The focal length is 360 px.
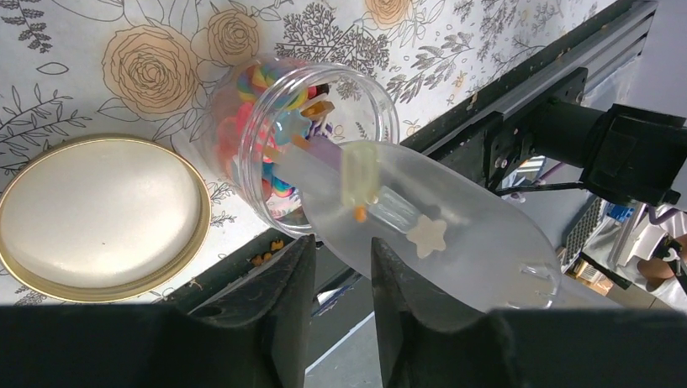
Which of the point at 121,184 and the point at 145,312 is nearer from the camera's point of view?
the point at 145,312

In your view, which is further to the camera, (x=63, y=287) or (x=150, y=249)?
(x=150, y=249)

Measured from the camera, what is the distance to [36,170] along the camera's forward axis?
5.81 inches

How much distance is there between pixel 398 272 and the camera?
10.1cm

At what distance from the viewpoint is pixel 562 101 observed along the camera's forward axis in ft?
1.310

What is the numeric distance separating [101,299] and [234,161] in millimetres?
98

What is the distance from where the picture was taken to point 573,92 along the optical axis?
44.1 cm

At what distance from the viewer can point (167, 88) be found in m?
0.169

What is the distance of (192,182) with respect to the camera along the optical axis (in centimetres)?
19.1

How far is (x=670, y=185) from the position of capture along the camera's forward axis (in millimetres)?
301

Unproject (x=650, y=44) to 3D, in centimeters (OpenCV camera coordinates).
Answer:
(47.7, -23.2, 55.4)

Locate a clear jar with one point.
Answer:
[241, 154]

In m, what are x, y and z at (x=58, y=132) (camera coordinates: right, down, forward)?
(-0.118, -0.026, 0.150)

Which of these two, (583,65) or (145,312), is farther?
(583,65)

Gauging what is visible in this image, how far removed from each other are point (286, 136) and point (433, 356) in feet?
0.438

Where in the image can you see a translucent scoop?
(460, 237)

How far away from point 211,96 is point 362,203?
0.097m

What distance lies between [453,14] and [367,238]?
205 millimetres

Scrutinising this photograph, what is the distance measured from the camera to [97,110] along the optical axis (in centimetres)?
15.5
